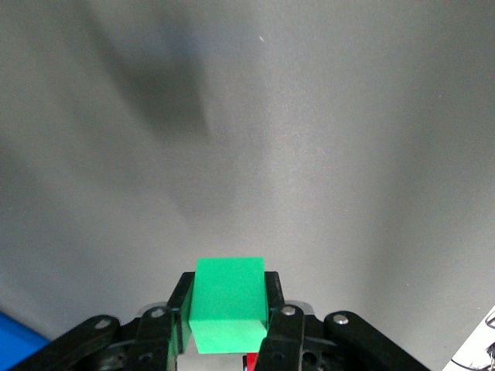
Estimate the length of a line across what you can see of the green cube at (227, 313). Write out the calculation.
Actual size ≈ 4.6 cm
Edge pixels: (226, 257), (229, 352)
Size in pixels = √((229 − 226)² + (352 − 257)²) = 95 px
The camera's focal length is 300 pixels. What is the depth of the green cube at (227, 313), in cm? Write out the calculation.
Depth = focal length × actual size / size in pixels = 300 × 4.6 / 95 = 14.5 cm
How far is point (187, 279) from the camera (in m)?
0.15
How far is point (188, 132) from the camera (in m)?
0.21
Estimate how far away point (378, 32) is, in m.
0.17
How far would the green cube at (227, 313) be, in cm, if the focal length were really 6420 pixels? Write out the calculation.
Depth = focal length × actual size / size in pixels = 6420 × 4.6 / 95 = 310.9 cm
